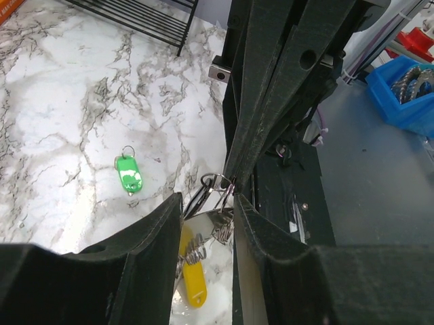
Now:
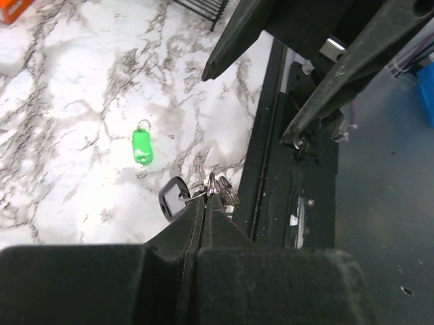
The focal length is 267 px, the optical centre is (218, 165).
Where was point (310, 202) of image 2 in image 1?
[304, 206]
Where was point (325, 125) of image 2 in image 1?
[300, 132]
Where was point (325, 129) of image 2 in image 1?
[301, 136]
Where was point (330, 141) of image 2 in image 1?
[308, 146]
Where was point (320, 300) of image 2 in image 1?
on the gripper
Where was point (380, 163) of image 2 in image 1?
[355, 161]
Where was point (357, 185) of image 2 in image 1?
[341, 183]
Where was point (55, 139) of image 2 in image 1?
[32, 178]
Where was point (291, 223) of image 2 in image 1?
[292, 230]
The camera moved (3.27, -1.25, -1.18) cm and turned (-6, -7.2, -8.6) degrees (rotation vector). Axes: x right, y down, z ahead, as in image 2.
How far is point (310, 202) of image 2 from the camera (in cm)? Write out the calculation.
Match in image 1: (304, 206)
Lens distortion: small
Corrected for the turn = (304, 206) rotated by (6, 7.2, 8.6) degrees = (336, 194)
Disparity in x = 336 − 310 = 26 px
Pixels from centre = 336 − 218 = 118 px
Depth = (focal length × move right − pixels from centre × move ahead) ÷ disparity = (267 × 3.27 − 118 × (-1.18)) ÷ 26 = (873.09 − (-139.24)) ÷ 26 = 1012.33 ÷ 26 = 38.9 cm
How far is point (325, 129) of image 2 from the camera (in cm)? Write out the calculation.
Match in image 1: (301, 136)
Lens distortion: small
Corrected for the turn = (301, 136) rotated by (6, 7.2, 8.6) degrees = (347, 121)
Disparity in x = 347 − 325 = 22 px
Pixels from centre = 347 − 218 = 129 px
Depth = (focal length × move right − pixels from centre × move ahead) ÷ disparity = (267 × 3.27 − 129 × (-1.18)) ÷ 22 = (873.09 − (-152.22)) ÷ 22 = 1025.31 ÷ 22 = 46.6 cm
